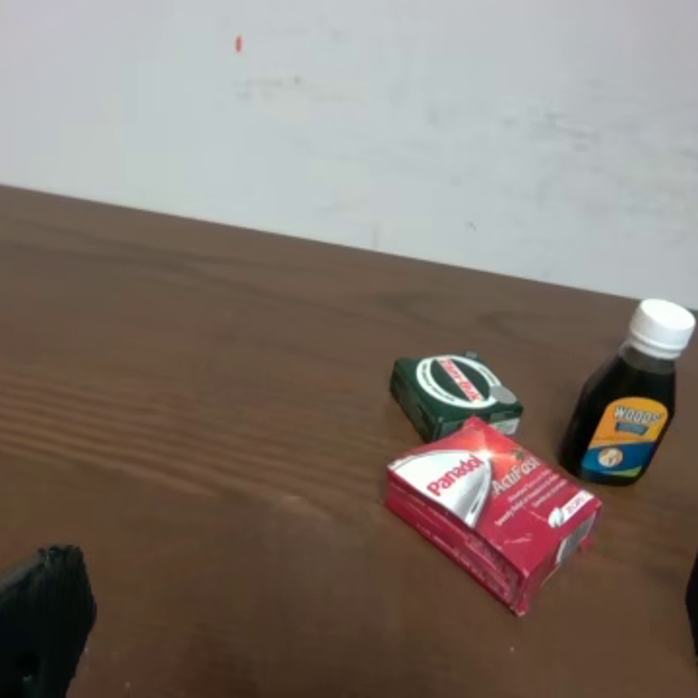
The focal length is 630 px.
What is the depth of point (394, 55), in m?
0.52
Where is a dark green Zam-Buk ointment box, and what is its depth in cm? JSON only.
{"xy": [444, 386], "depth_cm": 39.0}
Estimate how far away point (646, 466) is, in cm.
36.9
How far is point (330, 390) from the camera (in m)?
0.42
